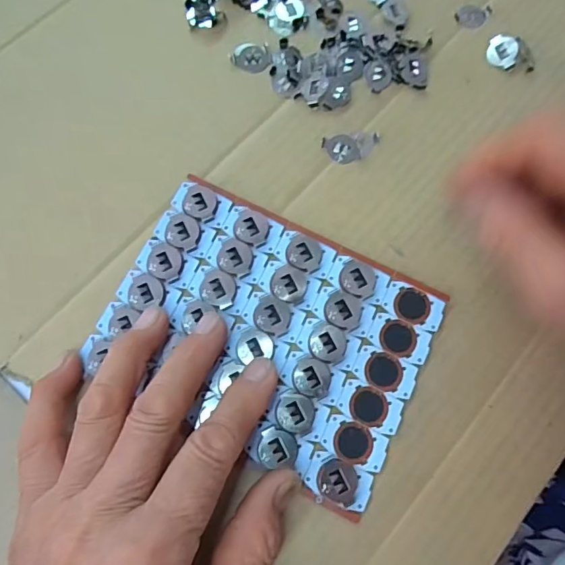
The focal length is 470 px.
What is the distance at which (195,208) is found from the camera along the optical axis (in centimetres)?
24.4

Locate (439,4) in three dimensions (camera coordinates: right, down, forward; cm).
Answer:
(9.7, -17.2, 29.2)

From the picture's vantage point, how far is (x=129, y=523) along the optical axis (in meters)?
0.158

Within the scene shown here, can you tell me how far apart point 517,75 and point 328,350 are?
201mm

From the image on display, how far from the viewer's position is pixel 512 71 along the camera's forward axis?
0.919 ft

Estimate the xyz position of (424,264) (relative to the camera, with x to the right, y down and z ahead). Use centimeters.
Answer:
(7.4, -0.9, 24.6)

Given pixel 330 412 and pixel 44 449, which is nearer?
pixel 44 449

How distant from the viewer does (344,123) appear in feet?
0.879

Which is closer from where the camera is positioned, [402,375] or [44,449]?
[44,449]

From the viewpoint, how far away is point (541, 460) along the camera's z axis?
223 mm

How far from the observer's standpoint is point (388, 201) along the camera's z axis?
10.09 inches

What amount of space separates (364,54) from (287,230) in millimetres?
119

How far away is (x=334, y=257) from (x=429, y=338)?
0.062m

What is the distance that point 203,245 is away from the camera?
242 millimetres

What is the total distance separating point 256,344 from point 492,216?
0.119 m

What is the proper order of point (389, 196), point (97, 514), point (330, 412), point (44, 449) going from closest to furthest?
1. point (97, 514)
2. point (44, 449)
3. point (330, 412)
4. point (389, 196)

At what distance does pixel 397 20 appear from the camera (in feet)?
0.935

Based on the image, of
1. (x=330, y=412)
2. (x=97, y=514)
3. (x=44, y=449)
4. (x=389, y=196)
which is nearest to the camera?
(x=97, y=514)

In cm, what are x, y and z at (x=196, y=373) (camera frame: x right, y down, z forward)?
(-3.7, 3.9, 20.2)

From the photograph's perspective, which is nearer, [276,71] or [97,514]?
[97,514]

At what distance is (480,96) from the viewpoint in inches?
10.91

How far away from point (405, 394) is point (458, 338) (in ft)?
0.134

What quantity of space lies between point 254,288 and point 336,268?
0.140ft
